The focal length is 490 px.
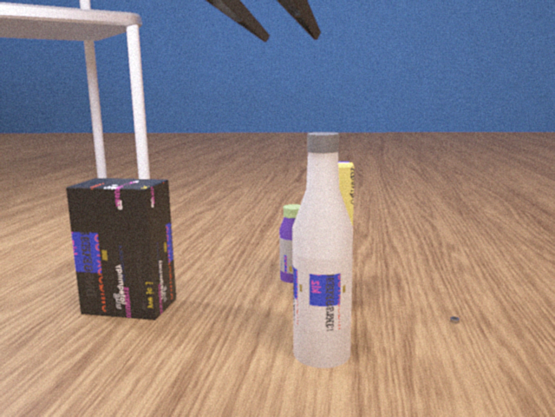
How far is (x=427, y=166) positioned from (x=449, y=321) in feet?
4.122

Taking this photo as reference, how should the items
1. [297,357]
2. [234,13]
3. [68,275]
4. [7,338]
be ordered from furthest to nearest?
[68,275], [7,338], [297,357], [234,13]

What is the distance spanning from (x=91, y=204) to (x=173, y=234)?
39.2cm

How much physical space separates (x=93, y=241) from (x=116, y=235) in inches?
1.29

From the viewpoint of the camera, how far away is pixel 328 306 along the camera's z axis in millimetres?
479

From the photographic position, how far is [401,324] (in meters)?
0.584

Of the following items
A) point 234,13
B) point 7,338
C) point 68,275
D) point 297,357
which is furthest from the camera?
point 68,275

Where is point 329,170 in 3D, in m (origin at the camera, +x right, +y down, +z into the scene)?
(0.049, -0.036, 0.464)

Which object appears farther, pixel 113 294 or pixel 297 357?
pixel 113 294

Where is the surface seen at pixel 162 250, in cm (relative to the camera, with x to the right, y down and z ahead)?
(-14.4, 5.3, 61.6)

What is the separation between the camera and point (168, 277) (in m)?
0.636

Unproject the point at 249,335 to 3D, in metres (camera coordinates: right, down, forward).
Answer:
(-0.032, 0.145, 0.563)

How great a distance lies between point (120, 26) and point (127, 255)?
81.6 centimetres

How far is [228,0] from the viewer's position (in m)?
0.338

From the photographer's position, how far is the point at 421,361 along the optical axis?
503 millimetres

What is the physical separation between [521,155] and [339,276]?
6.002ft

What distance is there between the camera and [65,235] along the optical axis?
3.188 feet

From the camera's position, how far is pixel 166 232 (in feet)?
2.048

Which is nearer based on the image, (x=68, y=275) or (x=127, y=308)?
(x=127, y=308)

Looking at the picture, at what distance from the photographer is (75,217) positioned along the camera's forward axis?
23.31 inches

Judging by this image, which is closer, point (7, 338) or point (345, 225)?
point (345, 225)

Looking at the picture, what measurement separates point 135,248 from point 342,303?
0.258 meters

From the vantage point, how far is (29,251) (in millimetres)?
878
